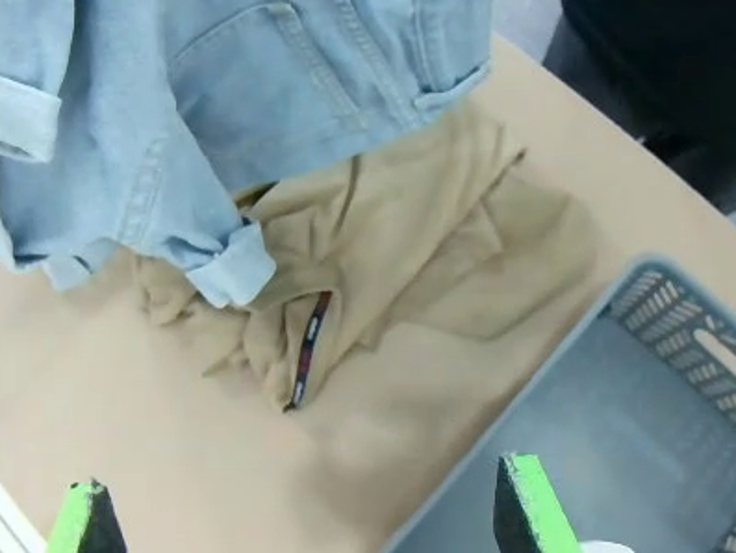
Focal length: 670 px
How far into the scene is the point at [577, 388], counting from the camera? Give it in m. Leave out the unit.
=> 0.467
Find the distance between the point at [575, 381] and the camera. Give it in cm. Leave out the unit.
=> 46.6
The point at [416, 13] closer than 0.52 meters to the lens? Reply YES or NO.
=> YES.
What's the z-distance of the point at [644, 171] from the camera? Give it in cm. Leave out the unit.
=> 52.9
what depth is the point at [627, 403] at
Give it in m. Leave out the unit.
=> 0.456
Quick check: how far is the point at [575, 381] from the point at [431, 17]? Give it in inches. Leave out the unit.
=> 12.4
